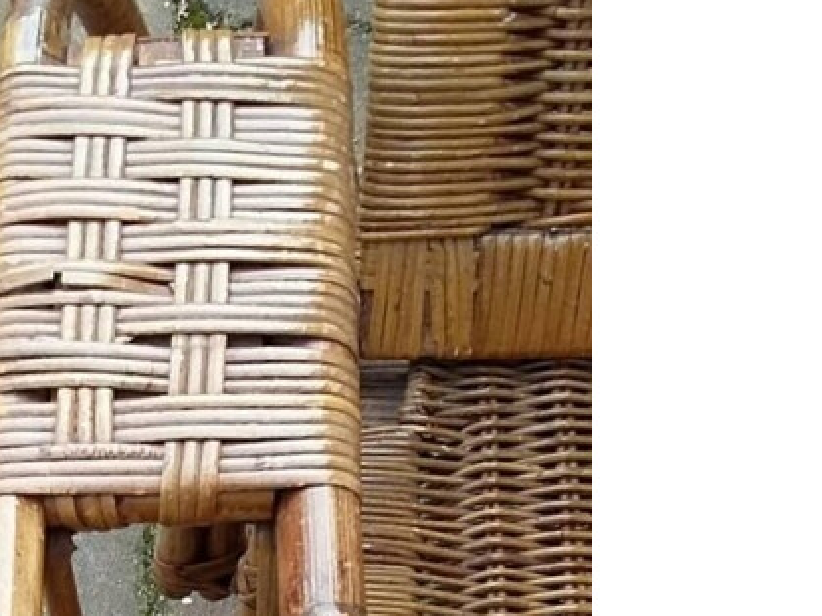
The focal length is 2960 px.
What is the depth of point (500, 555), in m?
1.286
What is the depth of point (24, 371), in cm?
106.1
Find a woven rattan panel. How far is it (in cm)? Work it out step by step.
Position in the image: (167, 286)
Edge pixels: (147, 519), (187, 32)
Size in pixels = √((187 − 147)² + (519 − 32)²) = 489 px
True size ≈ 17.7 cm
Distance = focal length × true size ÷ size in pixels = 2960 × 17.7 ÷ 489 = 107.1 cm
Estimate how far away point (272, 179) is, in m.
1.091
